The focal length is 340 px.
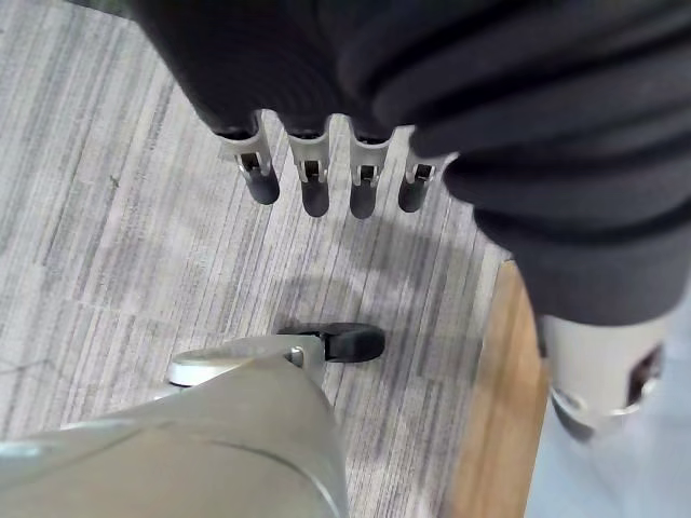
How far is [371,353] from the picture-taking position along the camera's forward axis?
0.510 m

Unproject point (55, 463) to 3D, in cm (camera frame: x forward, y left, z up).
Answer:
(8.8, 7.9, -5.0)

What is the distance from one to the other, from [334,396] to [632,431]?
1.257 ft

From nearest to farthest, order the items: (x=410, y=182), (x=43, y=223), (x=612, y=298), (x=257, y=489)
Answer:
(x=612, y=298)
(x=257, y=489)
(x=410, y=182)
(x=43, y=223)

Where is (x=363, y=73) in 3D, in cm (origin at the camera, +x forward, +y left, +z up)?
(6.2, -0.2, 3.8)

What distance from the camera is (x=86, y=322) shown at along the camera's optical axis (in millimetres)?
534

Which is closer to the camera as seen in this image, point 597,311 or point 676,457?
point 597,311

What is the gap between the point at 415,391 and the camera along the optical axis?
56.4 cm

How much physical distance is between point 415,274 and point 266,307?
255 millimetres

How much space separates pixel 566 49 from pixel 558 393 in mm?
78

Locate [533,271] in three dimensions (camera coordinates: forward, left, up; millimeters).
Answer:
(68, -36, 1)

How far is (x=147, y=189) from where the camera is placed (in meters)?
0.549

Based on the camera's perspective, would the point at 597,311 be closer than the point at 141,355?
Yes

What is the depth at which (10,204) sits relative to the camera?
0.533 meters

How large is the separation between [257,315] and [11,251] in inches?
15.95

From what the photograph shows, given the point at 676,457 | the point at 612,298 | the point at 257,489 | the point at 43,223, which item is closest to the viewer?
the point at 612,298

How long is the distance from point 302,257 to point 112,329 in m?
0.323

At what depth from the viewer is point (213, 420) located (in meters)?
0.131

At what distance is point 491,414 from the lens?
553 mm

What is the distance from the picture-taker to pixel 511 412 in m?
0.524

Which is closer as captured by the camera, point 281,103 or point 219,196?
point 281,103

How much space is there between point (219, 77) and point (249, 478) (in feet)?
0.390

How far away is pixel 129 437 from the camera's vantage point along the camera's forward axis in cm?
10.5
